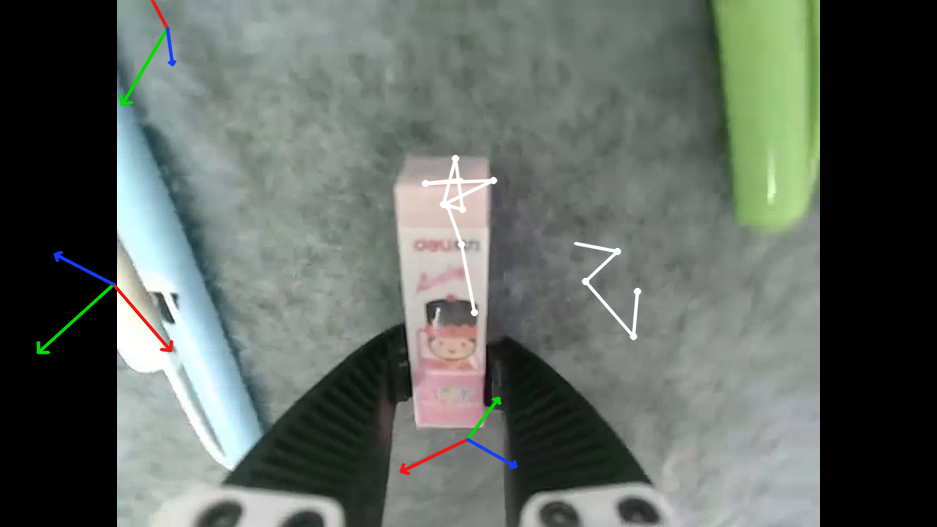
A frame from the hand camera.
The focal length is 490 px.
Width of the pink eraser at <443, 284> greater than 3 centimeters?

No

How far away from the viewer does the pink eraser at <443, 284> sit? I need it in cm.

9.4 centimeters

